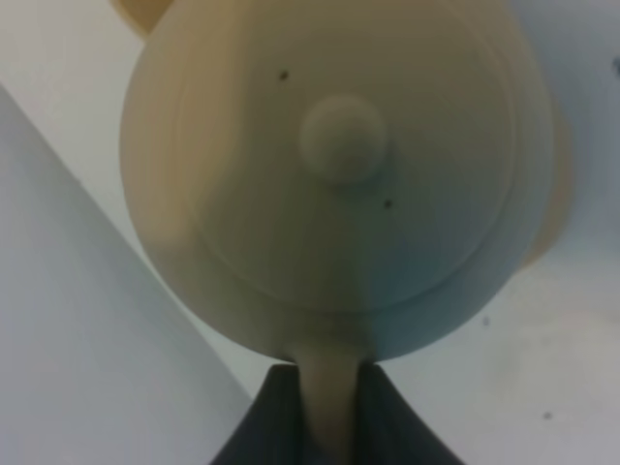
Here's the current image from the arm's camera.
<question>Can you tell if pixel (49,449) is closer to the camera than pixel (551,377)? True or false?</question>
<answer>False</answer>
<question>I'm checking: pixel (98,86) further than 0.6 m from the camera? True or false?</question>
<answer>False</answer>
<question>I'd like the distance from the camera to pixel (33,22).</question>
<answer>0.313 m</answer>
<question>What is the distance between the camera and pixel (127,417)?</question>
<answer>0.449 m</answer>
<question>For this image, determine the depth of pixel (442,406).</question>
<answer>0.312 m</answer>
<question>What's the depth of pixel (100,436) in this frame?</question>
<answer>0.437 m</answer>
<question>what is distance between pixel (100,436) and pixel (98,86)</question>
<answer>0.261 m</answer>
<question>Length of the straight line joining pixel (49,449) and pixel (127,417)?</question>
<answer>0.056 m</answer>
